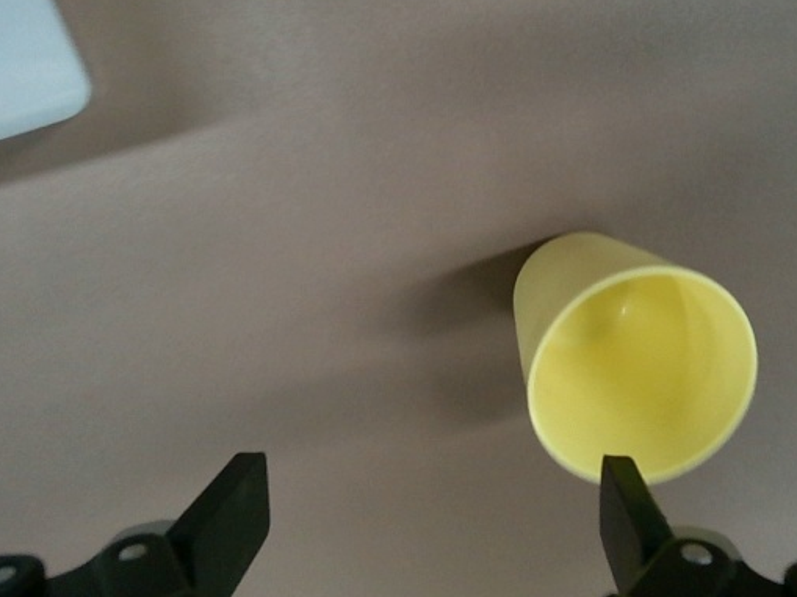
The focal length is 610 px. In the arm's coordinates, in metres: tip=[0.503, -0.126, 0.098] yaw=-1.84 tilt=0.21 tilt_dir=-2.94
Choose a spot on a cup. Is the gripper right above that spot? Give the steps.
Cup: pixel (639, 356)
Going straight down, the gripper lands at: (423, 339)
Offset right in the image ≈ 0.088 m
Offset up in the image ≈ -0.001 m
Image right, in the arm's axes = (cos(yaw), sin(yaw)) = (cos(-1.84), sin(-1.84)) = (-0.266, -0.964)
Image up, in the arm's axes = (-sin(yaw), cos(yaw)) = (0.964, -0.266)
Move = offset right · image right + offset up · image up = 0.088 · (-0.266, -0.964) + (-0.001) · (0.964, -0.266) = (-0.024, -0.085) m
Goal = tip + move = (0.503, -0.126) + (-0.024, -0.085) = (0.479, -0.211) m
Distance to move = √((-0.024)² + (-0.085)²) = 0.088 m
Lined up (within 0.02 m)? 0.088 ≥ 0.02, so no
